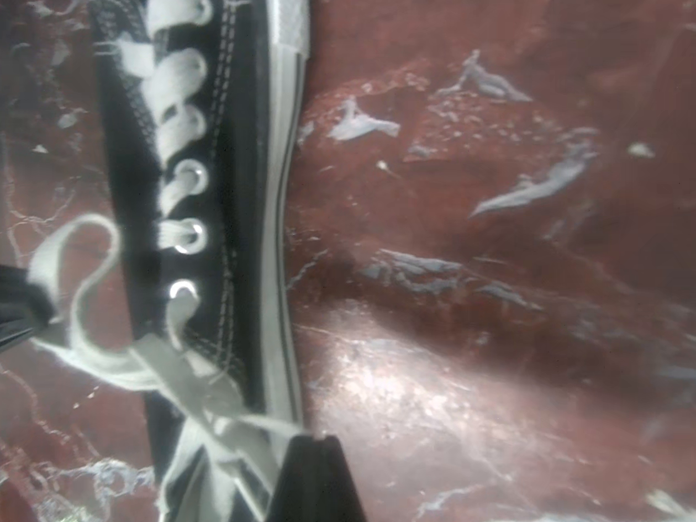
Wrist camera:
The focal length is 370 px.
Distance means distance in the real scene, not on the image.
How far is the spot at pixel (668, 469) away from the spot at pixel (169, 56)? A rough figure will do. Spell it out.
Nineteen centimetres

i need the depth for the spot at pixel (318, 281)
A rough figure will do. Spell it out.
Fifteen centimetres

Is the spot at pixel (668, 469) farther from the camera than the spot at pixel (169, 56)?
Yes

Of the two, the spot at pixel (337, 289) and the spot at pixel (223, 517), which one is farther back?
The spot at pixel (337, 289)

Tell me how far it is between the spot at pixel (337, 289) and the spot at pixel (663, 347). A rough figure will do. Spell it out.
Ten centimetres

